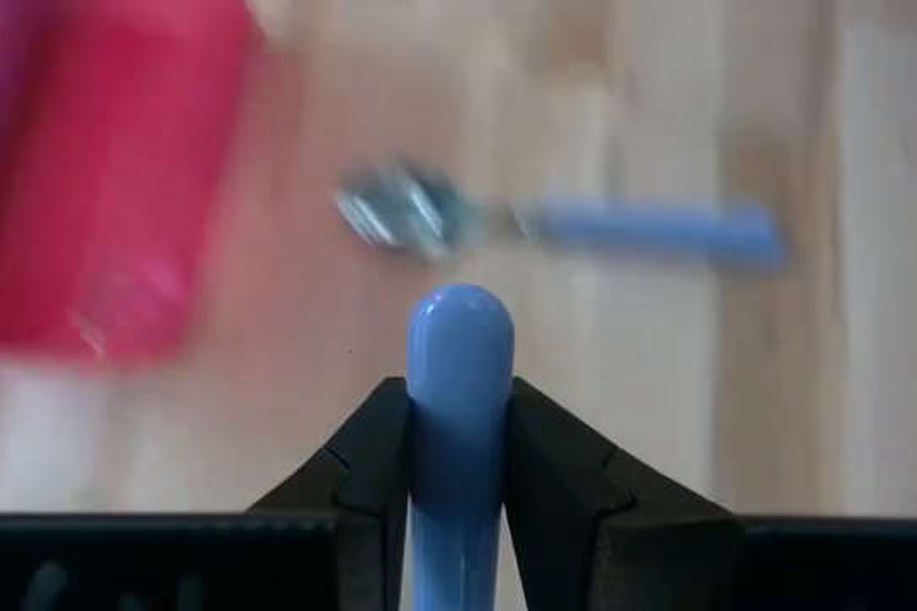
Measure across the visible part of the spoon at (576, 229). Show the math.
Actual span ≈ 17.0 cm
Endpoints: (336, 203), (783, 253)
Apparent span = sqrt((783 - 336)^2 + (253 - 203)^2) = 450 px
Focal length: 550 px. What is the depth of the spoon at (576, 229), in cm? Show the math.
Distance = focal length * actual span / apparent span = 550 * 17.0 / 450 = 20.8 cm
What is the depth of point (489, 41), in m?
0.242
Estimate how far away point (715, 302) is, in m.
0.202
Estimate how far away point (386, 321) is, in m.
0.221
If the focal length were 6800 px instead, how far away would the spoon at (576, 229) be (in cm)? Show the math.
Distance = focal length * actual span / apparent span = 6800 * 17.0 / 450 = 256.9 cm
